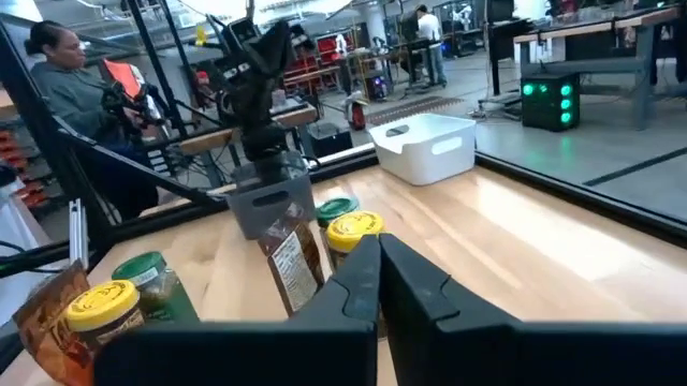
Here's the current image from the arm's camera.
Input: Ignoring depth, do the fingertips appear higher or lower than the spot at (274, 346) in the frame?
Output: In the frame, the fingertips appear higher than the spot at (274, 346).
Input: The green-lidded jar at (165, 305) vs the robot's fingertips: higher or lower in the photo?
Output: The green-lidded jar at (165, 305) is lower in the photo.
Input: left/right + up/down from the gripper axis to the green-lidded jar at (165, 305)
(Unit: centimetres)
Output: Shift 17.4 centimetres left and 15.2 centimetres down.
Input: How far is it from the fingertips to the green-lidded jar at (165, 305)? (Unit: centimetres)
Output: Around 28.6 centimetres to the green-lidded jar at (165, 305).
